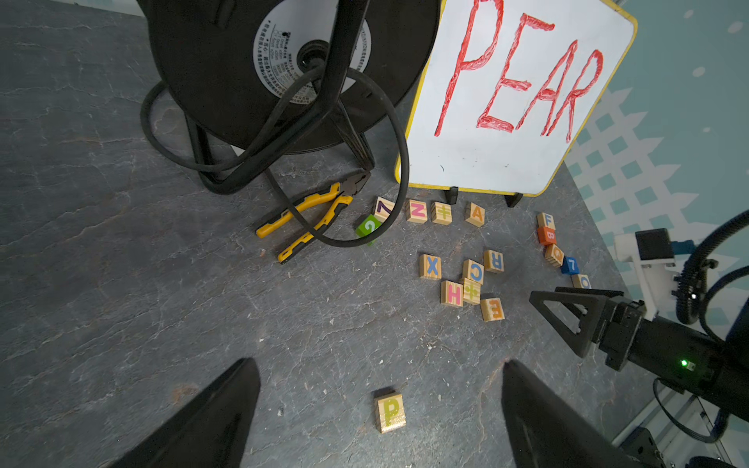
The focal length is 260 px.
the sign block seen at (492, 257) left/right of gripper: right
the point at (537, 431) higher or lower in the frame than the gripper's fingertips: lower
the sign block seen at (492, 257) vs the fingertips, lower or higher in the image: higher
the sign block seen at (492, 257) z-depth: 16.8 in
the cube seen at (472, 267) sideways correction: right: 5.7 in
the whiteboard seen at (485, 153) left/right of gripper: right
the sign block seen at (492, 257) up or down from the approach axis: down
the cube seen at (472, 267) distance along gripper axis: 10.7 in
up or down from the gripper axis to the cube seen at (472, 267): down
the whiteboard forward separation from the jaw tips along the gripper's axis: 14.1 in
